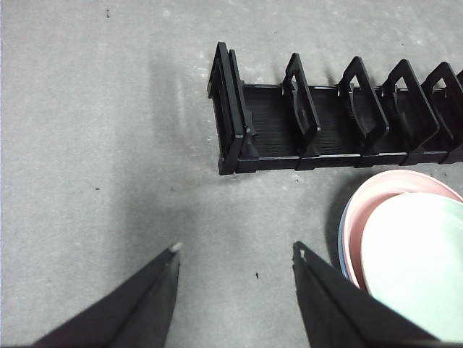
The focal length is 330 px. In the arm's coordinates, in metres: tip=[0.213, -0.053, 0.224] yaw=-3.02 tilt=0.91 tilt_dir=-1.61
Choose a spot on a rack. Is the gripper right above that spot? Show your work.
Rack: at (290, 125)
Where the gripper would land: (192, 323)
Gap right in the picture ≈ 0.104 m
Gap up in the picture ≈ 0.226 m
Picture right, in the arm's axes = (cos(yaw), sin(yaw)) = (cos(-3.02), sin(-3.02)) = (-0.993, -0.121)
Picture up, in the arm's axes = (-sin(yaw), cos(yaw)) = (0.121, -0.993)
Move = gap right × picture right + gap up × picture up = 0.104 × (-0.993, -0.121) + 0.226 × (0.121, -0.993) = (-0.076, -0.237) m
Target = tip + move = (0.213, -0.053) + (-0.076, -0.237) = (0.137, -0.290) m
Length of the move = √((-0.076)² + (-0.237)²) = 0.249 m
Lined up (within 0.02 m)? 0.249 ≥ 0.02, so no
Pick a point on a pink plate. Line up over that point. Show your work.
Pink plate: at (388, 184)
Where the gripper would land: (192, 323)
Gap right in the picture ≈ 0.216 m
Gap up in the picture ≈ 0.151 m
Picture right, in the arm's axes = (cos(yaw), sin(yaw)) = (cos(-3.02), sin(-3.02)) = (-0.993, -0.121)
Picture up, in the arm's axes = (-sin(yaw), cos(yaw)) = (0.121, -0.993)
Move = gap right × picture right + gap up × picture up = 0.216 × (-0.993, -0.121) + 0.151 × (0.121, -0.993) = (-0.196, -0.176) m
Target = tip + move = (0.213, -0.053) + (-0.196, -0.176) = (0.017, -0.229) m
Length of the move = √((-0.196)² + (-0.176)²) = 0.263 m
Already lined up (within 0.02 m)? 0.263 ≥ 0.02, so no
